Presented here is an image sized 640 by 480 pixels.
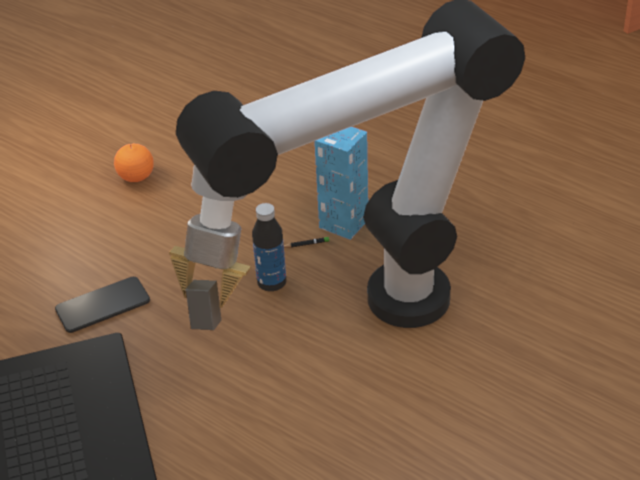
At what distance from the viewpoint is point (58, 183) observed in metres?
2.25

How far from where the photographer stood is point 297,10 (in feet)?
8.86

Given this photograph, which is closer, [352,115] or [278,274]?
[352,115]

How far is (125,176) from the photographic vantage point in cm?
220.8

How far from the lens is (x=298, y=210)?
215.7cm

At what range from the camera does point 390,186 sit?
1855mm

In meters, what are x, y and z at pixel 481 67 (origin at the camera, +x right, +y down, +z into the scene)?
(0.229, -0.244, 1.643)

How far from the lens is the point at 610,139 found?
89.81 inches

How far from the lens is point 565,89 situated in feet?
7.93

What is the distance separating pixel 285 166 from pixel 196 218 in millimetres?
589

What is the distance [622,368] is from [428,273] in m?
0.34

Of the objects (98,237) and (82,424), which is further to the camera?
(98,237)

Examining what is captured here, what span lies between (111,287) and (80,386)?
0.23 meters

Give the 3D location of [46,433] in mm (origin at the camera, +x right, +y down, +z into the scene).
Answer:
(-416, 294, 1766)

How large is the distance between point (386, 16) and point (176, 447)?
1285 millimetres

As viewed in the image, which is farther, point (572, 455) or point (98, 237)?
point (98, 237)

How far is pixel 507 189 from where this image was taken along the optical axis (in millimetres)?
2178

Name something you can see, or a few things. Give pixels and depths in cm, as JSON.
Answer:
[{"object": "block", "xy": [203, 304], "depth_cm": 172.2}, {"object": "box", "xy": [342, 181], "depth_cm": 200.8}]
